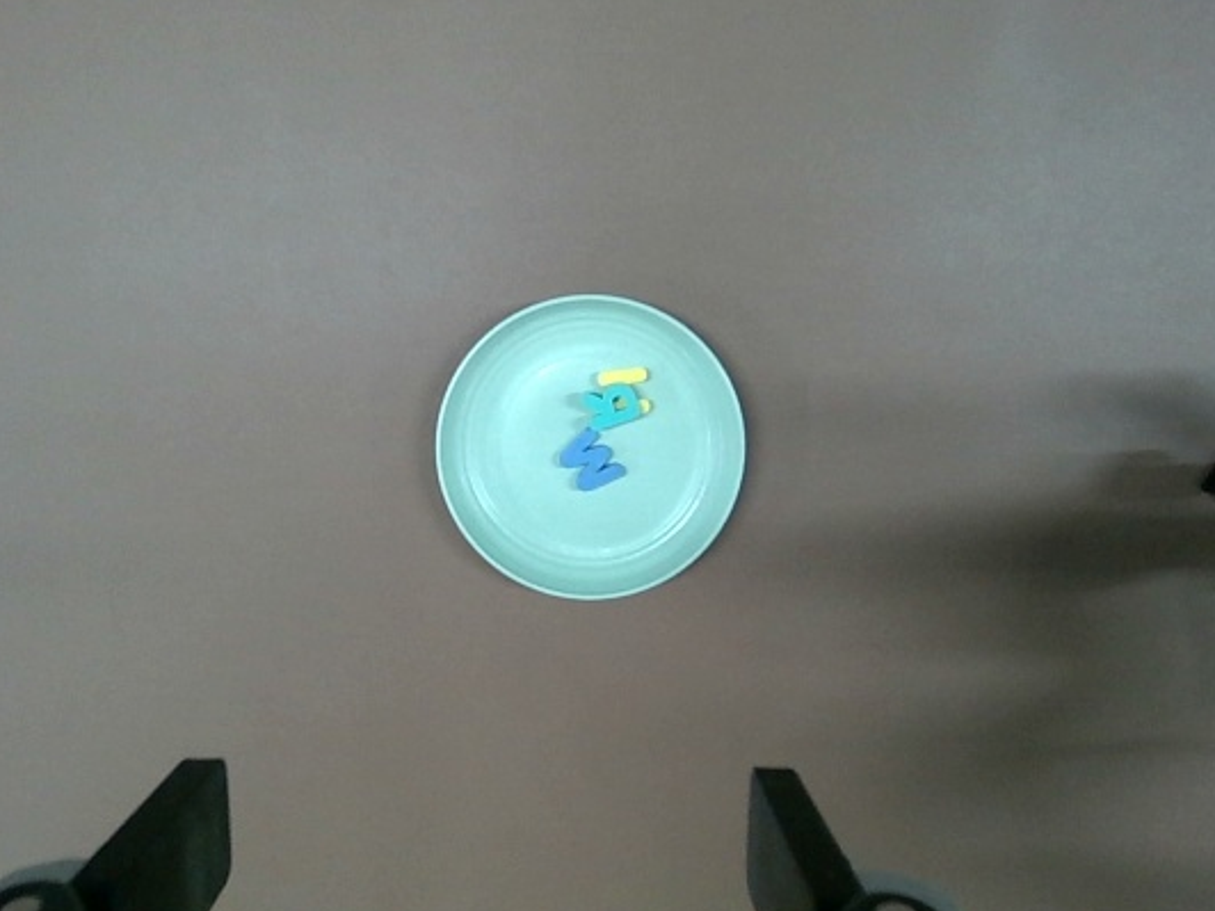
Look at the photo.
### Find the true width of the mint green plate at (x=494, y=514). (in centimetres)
20.1

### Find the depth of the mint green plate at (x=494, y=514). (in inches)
23.6

